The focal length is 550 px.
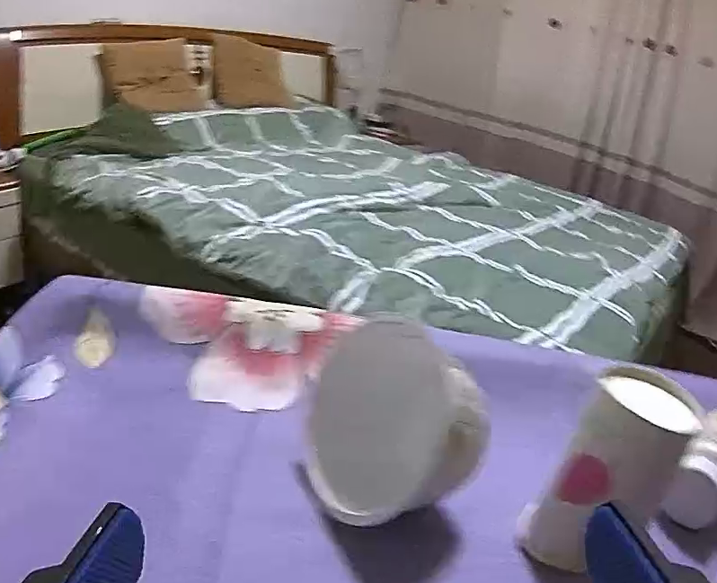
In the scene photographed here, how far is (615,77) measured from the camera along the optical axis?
2647 mm

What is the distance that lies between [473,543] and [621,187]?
2929mm

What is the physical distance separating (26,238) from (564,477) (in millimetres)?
1845

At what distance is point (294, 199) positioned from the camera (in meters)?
1.32

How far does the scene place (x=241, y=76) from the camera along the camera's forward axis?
7.748 ft

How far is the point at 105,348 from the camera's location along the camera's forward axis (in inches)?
12.72

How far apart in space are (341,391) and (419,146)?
3.25 meters

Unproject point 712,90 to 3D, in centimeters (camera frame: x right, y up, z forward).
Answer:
(183.2, 111.6, 232.9)

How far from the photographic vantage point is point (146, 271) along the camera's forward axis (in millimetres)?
1176

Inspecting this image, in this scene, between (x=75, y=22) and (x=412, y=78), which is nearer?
(x=75, y=22)

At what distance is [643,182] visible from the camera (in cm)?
266.1

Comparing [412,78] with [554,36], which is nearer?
[554,36]

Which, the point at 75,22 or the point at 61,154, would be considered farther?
the point at 75,22

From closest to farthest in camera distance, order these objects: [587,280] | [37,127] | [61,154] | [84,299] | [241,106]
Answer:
[84,299], [587,280], [61,154], [37,127], [241,106]

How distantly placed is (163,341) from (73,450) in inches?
4.18

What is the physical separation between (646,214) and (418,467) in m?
2.92

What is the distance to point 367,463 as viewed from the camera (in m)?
0.23

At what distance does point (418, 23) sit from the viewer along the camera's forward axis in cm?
323.5

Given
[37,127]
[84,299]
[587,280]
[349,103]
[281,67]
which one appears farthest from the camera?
[349,103]

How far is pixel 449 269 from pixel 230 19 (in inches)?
80.44

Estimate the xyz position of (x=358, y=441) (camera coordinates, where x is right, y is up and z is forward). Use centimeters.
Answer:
(0.0, -6.6, 23.9)

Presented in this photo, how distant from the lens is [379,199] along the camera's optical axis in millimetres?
1452

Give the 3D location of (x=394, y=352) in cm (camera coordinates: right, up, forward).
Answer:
(1.6, -2.6, 23.9)
